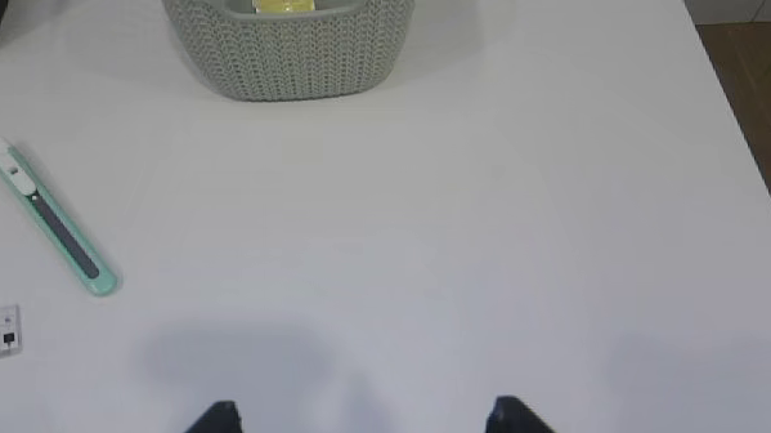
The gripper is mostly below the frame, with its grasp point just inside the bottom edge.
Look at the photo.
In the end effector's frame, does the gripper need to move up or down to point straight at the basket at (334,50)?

up

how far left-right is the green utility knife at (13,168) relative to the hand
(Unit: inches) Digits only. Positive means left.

7.7

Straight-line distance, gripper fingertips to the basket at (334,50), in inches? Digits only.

11.3

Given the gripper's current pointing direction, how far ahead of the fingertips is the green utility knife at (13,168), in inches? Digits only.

10.5

